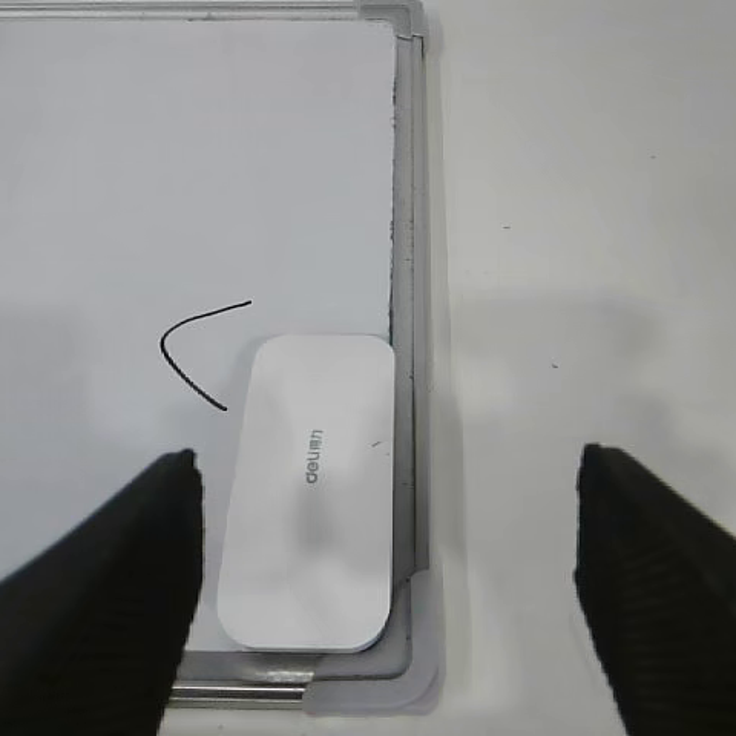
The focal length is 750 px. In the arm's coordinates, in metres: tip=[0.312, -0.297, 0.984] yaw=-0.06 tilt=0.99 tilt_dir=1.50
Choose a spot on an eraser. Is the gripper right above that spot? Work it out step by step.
Eraser: pixel (308, 489)
Spot straight below the gripper: (374, 674)
Offset right in the picture ≈ -0.025 m
Offset up in the picture ≈ 0.059 m
Picture right, in the arm's axes = (cos(yaw), sin(yaw)) = (cos(-0.06), sin(-0.06)) = (0.998, -0.060)
Picture up, in the arm's axes = (-sin(yaw), cos(yaw)) = (0.060, 0.998)
Move = offset right × picture right + offset up × picture up = -0.025 × (0.998, -0.060) + 0.059 × (0.060, 0.998) = (-0.021, 0.060) m
Goal = tip + move = (0.312, -0.297) + (-0.021, 0.060) = (0.291, -0.237) m
Distance to move = √((-0.021)² + 0.060²) = 0.064 m
Lined up (within 0.02 m)? 0.064 ≥ 0.02, so no
